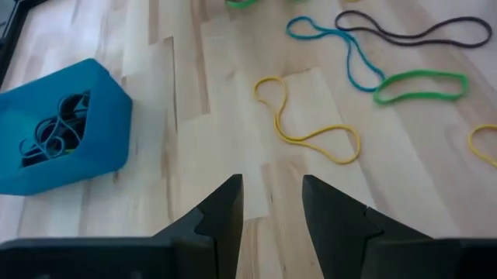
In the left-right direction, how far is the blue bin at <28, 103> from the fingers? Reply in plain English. To be in line with the blue bin at <28, 103>, the fingertips should slide 308 mm to the left.
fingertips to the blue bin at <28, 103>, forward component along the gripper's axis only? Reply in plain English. The approach depth from the fingertips to the blue bin at <28, 103> is about 232 mm.
